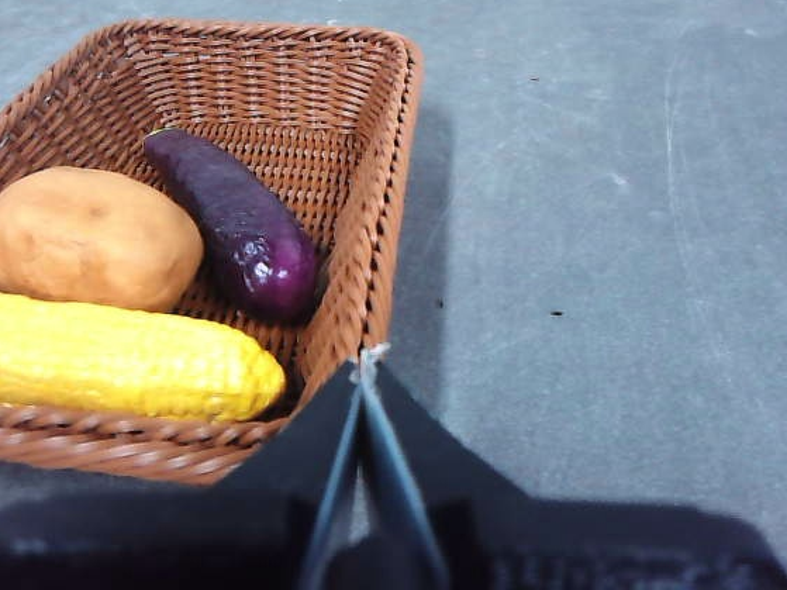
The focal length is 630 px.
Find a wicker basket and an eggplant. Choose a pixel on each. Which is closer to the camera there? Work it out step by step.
Wicker basket: pixel (313, 104), depth ~ 38.3 cm
Eggplant: pixel (261, 252), depth ~ 24.5 cm
Comparison: 24.5 < 38.3
Closer: eggplant
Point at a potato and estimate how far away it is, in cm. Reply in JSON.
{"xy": [69, 234], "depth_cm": 22.4}
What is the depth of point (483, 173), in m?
0.37
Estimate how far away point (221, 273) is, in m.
0.25
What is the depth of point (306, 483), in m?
0.08
